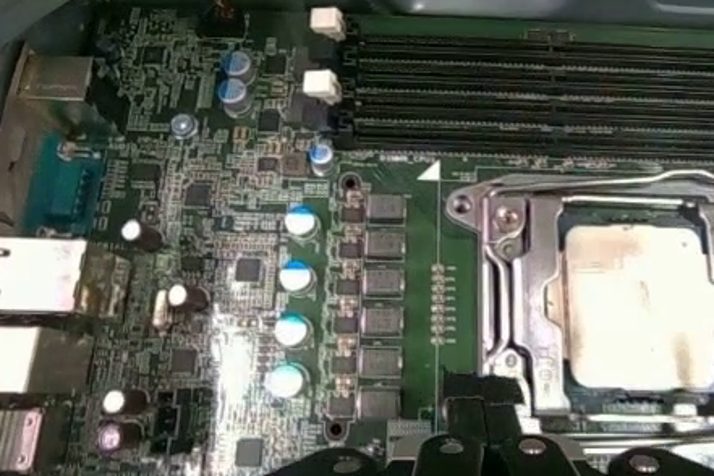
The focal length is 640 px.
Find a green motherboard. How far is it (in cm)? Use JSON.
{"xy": [232, 297], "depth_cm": 17.5}
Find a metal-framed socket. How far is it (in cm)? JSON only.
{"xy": [494, 297], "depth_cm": 17.5}
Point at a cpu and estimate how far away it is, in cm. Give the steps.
Position in the image: (637, 306)
Edges: (634, 224), (634, 391)
Size in pixels = 391 - 224 = 167 px
Real size ~ 4.4 cm
Depth = focal length * real size / size in pixels = 640 * 4.4 / 167 = 16.9 cm
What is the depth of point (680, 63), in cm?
20.3
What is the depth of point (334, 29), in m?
0.185
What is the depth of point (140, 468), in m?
0.159
